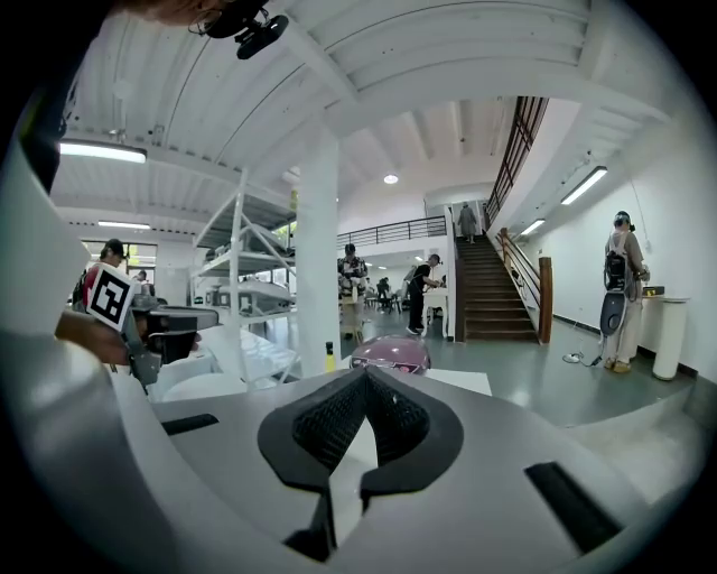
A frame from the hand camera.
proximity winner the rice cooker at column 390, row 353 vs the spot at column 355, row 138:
The rice cooker at column 390, row 353.
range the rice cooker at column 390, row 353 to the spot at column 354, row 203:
27.2 feet.
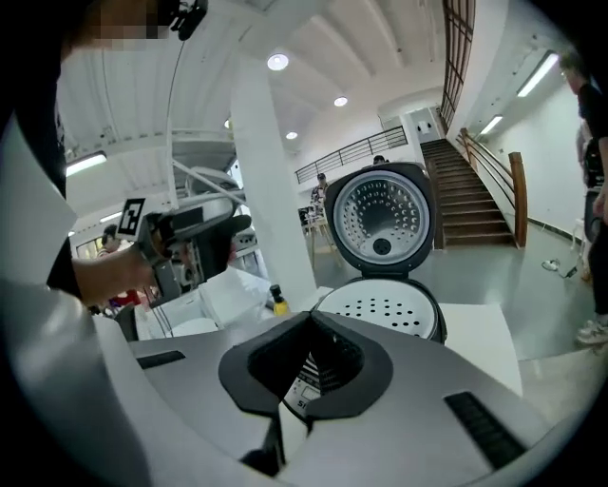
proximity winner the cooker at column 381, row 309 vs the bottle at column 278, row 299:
The cooker.
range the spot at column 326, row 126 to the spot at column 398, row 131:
10.8 feet.
